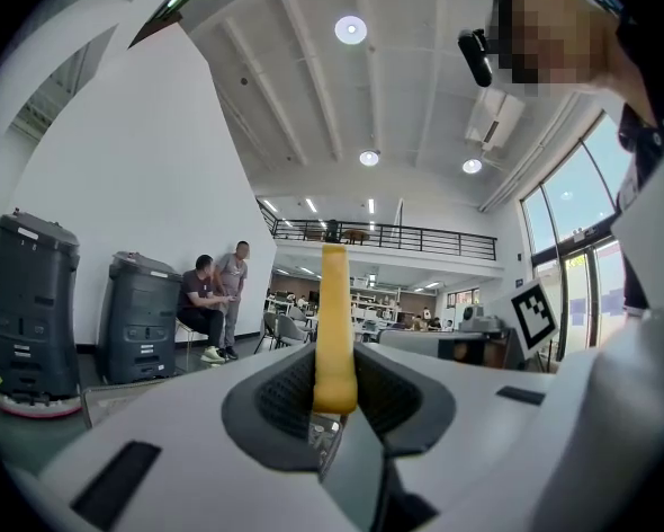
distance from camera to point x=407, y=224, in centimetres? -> 530.4
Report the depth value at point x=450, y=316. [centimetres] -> 623.4
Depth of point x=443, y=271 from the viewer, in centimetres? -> 437.4
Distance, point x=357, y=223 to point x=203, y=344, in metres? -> 5.009
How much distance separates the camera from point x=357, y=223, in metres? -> 5.378
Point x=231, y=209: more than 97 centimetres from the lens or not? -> Yes.
